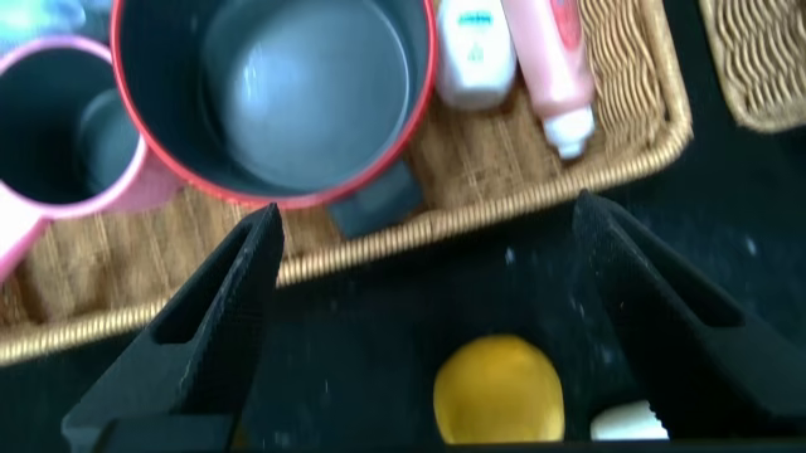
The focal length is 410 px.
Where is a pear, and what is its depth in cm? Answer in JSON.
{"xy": [499, 386], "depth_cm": 21.0}
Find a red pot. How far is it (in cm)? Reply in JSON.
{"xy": [272, 87], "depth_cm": 22.9}
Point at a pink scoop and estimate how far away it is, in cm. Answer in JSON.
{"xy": [57, 126], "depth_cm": 22.1}
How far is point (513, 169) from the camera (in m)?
0.255
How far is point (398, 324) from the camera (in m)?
0.260
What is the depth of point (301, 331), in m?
0.260
